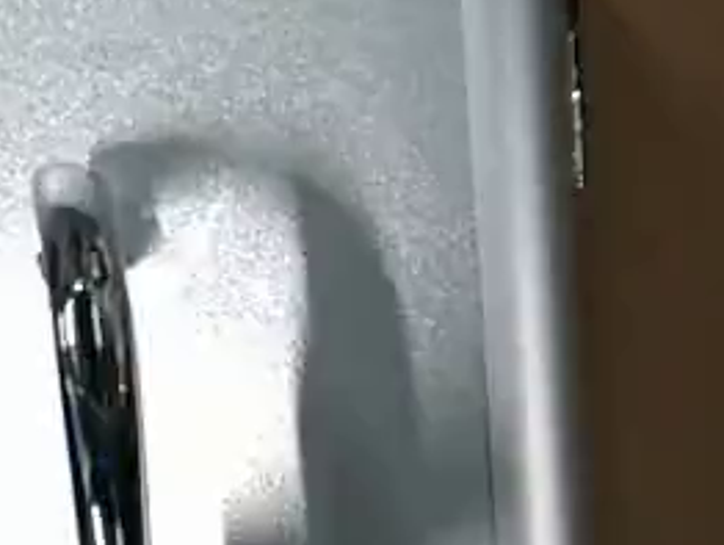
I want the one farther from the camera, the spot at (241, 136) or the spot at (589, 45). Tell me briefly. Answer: It's the spot at (589, 45).
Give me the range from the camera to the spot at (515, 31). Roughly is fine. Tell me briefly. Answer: I'd say 16 cm.
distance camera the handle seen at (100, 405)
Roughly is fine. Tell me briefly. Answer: It's about 14 cm away.
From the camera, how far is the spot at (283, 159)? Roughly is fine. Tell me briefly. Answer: The camera is 17 cm from the spot at (283, 159).
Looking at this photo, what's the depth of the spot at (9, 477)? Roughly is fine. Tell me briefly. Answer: It's 18 cm away.
